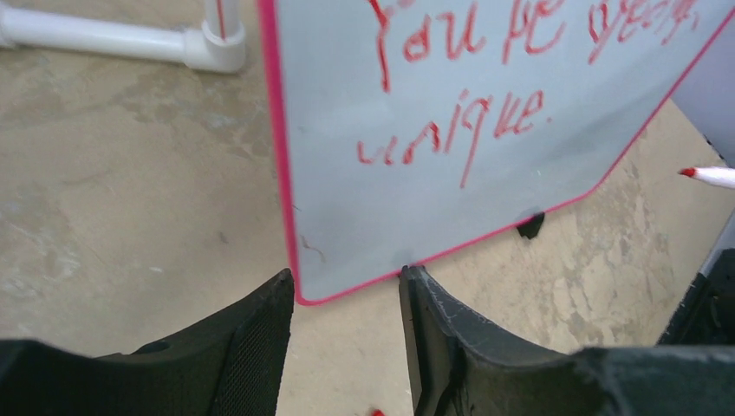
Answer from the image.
Checking: how far is point (565, 219) from my camera right now? Answer: 42.7 centimeters.
Calculate the distance from point (568, 167) to point (357, 268). Answer: 21.0 centimeters.
depth from camera for point (683, 222) Answer: 48.9 centimeters.
distance from camera to point (568, 167)? Answer: 33.3 centimeters.
How far would I have to move to get from point (128, 250) to point (683, 222) in a straight line? Answer: 63.5 centimeters.
